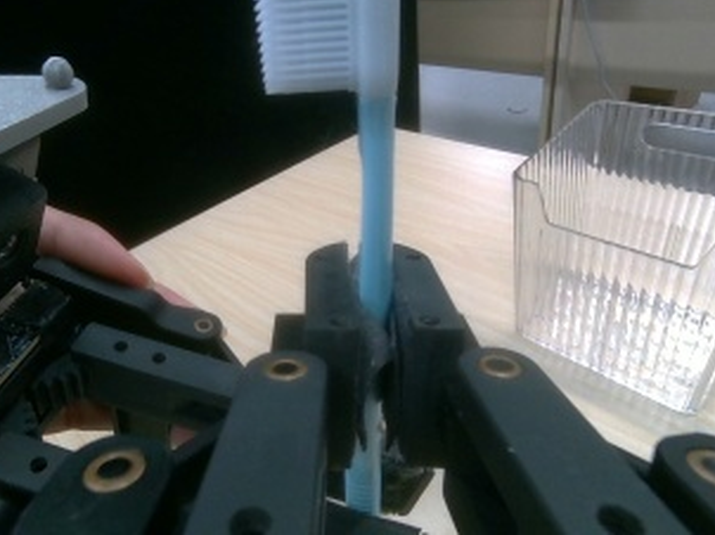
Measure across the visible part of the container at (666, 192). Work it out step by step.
Real size ≈ 14.2 cm
Opposite edges: (578, 363), (702, 115)
Size in the image = √((702 − 578)² + (363 − 115)²) = 277 px
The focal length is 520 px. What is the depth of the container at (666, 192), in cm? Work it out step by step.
Depth = focal length × real size ÷ size in the image = 520 × 14.2 ÷ 277 = 26.7 cm
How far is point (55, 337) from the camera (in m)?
0.126
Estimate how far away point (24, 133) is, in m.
0.096
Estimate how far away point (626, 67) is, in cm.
143.7
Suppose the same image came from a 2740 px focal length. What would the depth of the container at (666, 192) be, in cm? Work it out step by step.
Depth = focal length × real size ÷ size in the image = 2740 × 14.2 ÷ 277 = 140.5 cm
